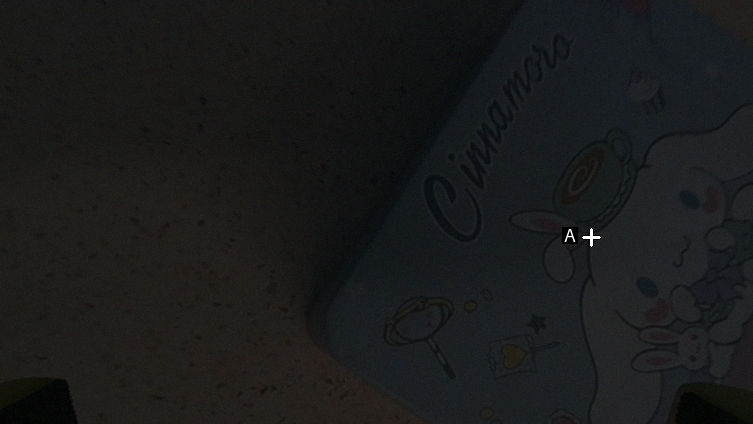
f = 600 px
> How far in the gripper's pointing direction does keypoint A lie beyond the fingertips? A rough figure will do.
Approx. 10 centimetres
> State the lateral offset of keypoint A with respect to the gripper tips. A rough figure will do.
Right by 7 centimetres
